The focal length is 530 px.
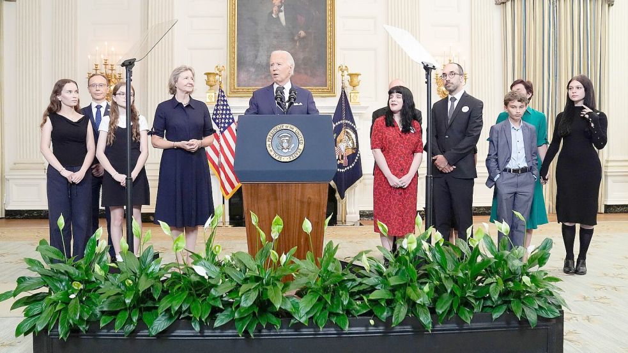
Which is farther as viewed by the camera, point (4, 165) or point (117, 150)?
point (4, 165)

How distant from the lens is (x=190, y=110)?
3984 mm

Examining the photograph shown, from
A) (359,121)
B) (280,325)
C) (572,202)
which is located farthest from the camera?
(359,121)

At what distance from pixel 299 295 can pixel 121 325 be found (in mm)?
814

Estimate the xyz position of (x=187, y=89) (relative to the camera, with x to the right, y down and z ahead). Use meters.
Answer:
(-0.92, -0.64, 3.89)

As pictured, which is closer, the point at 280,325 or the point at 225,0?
the point at 280,325

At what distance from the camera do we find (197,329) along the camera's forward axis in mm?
2137

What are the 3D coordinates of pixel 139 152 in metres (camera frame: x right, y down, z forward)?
(-1.46, -0.20, 4.46)

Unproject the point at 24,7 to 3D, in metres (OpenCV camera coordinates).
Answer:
(-4.44, -2.60, 8.18)

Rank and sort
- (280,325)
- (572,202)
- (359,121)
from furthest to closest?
(359,121)
(572,202)
(280,325)

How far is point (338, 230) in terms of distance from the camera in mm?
7105

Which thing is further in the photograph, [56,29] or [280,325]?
[56,29]

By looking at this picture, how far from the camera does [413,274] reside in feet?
7.37

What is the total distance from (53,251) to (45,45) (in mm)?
7006

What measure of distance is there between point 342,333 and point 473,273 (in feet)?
2.08

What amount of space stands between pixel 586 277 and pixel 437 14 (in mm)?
5422

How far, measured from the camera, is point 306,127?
2.80 meters

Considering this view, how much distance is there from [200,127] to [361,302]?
224 centimetres

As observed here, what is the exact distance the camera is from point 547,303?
2.32m

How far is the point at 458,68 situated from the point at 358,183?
144 inches

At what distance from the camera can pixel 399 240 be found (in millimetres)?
2926

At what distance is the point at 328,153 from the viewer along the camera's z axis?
2781 mm

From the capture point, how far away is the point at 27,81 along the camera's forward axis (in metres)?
8.17
